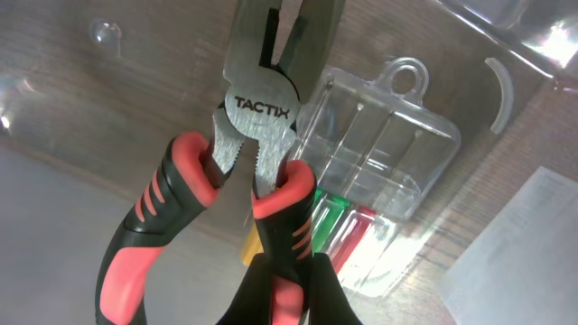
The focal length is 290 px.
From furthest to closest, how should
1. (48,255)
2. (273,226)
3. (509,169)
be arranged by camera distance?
1. (48,255)
2. (509,169)
3. (273,226)

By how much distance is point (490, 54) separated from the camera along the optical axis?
0.14 m

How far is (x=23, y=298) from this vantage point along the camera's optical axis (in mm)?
203

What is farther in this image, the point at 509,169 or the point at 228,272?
the point at 228,272

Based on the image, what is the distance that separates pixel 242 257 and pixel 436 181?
0.12m

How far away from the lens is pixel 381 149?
159mm

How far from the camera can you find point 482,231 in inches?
6.93

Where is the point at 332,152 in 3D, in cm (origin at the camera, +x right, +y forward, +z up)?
(2.5, 16.0, 0.5)

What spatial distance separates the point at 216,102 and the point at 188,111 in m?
0.02

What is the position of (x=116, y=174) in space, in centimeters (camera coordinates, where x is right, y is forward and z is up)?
(-9.8, 16.8, -0.8)

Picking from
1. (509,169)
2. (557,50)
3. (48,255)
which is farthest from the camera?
(48,255)

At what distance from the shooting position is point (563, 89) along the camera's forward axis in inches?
5.76

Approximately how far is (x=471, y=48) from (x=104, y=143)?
0.20 m

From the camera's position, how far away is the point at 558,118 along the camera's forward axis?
15.1 centimetres

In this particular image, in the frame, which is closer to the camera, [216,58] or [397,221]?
[216,58]

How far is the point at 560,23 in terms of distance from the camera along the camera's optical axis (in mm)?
136

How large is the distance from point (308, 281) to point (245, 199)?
98 mm

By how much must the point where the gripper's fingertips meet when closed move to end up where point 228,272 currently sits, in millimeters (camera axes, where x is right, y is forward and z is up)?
(-37, 96, -37)

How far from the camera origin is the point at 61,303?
204 millimetres

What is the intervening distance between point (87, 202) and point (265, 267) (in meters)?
0.15

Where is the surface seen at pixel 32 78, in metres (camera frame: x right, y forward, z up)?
(-0.132, 0.151, 0.043)

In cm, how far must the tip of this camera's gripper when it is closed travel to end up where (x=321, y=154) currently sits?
7.9

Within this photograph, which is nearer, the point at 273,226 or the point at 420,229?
the point at 273,226

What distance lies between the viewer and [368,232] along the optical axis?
17.8cm

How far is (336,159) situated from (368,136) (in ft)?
0.07

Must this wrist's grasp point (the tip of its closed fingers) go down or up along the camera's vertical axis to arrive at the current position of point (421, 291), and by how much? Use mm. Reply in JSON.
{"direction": "down", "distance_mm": 51}

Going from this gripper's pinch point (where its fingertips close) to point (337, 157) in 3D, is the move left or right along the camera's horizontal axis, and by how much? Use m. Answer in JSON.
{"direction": "right", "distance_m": 0.028}
